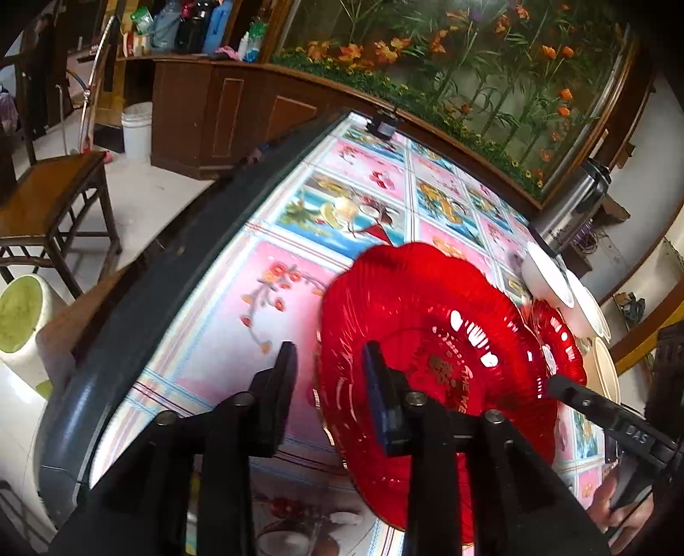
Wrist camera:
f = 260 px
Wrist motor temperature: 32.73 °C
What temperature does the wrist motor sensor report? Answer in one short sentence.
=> The wrist motor temperature is 32.73 °C.
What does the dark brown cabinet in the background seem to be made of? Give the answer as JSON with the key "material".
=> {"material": "wood"}
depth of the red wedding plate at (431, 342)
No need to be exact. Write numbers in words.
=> Nineteen centimetres.
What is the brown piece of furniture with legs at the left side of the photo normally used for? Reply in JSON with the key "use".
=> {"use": "sitting on"}
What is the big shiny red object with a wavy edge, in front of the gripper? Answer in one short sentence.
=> It is a red plate or shallow tray with a scalloped edge.
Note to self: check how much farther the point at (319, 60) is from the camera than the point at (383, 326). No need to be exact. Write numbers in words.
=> Seventy-nine centimetres.
